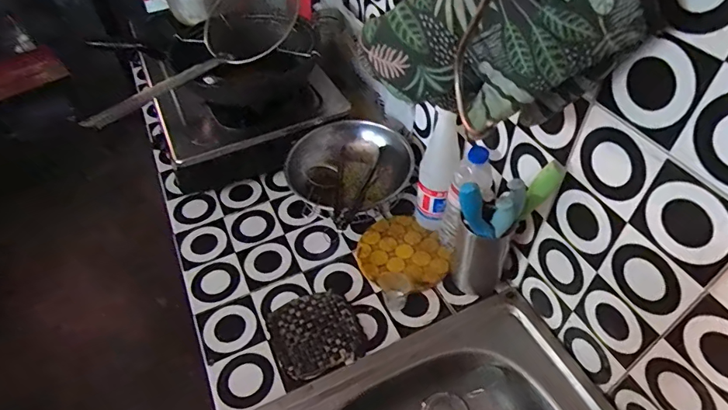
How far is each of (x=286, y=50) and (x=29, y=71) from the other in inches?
51.38

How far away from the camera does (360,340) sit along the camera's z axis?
29.18 inches

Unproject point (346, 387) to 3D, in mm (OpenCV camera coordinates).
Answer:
(-26, 271, 687)

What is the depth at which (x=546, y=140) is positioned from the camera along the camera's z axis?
0.587 m

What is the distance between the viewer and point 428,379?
720 millimetres

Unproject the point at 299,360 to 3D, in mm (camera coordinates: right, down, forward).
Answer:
(-100, 244, 722)

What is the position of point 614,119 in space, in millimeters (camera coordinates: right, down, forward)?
(272, -93, 501)

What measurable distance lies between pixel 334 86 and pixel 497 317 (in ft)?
2.192

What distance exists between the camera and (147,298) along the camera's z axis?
5.528 ft

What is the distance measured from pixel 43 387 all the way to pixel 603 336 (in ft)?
5.750

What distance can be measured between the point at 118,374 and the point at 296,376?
3.973ft

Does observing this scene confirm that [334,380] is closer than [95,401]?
Yes

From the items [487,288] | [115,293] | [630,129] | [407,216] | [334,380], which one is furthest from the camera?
[115,293]

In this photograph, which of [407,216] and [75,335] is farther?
[75,335]

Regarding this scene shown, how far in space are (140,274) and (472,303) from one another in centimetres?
139.9

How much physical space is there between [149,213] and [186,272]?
3.395ft

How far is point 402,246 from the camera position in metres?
0.859

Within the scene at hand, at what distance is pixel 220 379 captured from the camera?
70.9cm

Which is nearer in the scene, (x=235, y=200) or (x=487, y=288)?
(x=487, y=288)

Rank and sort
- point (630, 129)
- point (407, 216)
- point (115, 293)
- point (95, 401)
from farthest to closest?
point (115, 293)
point (95, 401)
point (407, 216)
point (630, 129)

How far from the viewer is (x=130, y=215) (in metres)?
1.747

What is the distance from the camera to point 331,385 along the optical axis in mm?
686

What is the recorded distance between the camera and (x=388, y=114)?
1037 mm
